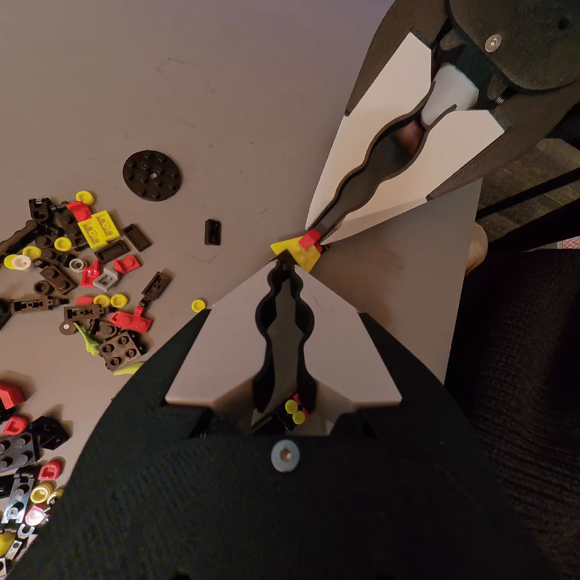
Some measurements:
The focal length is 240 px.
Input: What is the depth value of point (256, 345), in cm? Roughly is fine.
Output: 8
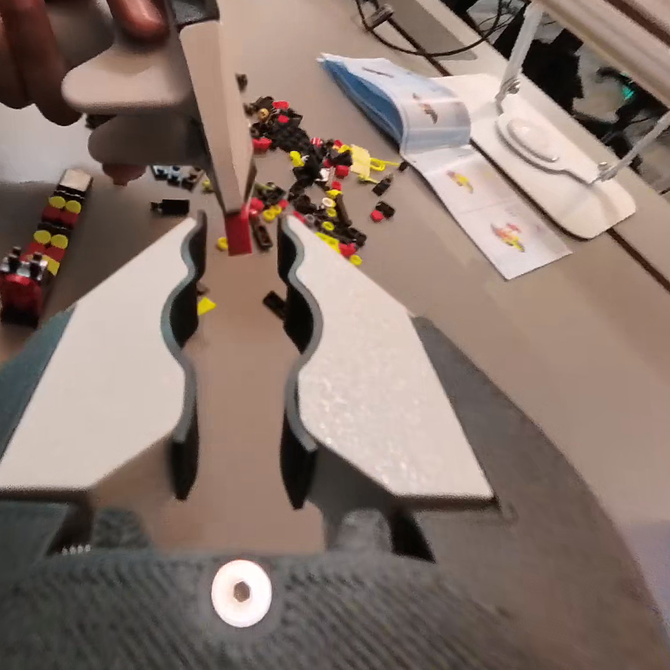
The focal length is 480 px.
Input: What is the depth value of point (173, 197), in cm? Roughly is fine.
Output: 27
